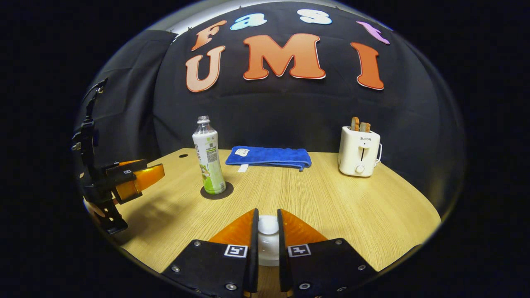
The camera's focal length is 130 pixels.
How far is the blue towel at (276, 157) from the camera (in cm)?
59.5
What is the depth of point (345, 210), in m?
0.238
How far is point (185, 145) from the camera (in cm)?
70.8
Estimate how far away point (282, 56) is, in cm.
48.4
